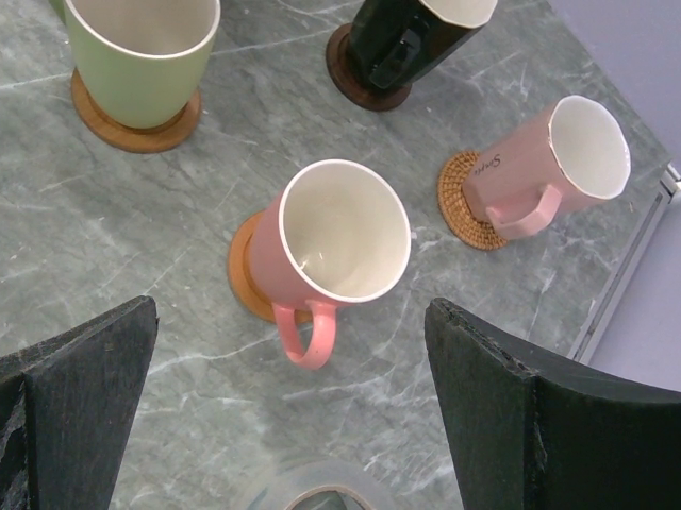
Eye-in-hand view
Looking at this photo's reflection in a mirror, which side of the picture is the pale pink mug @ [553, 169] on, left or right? left
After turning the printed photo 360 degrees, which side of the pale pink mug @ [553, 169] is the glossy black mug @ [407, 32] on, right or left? left
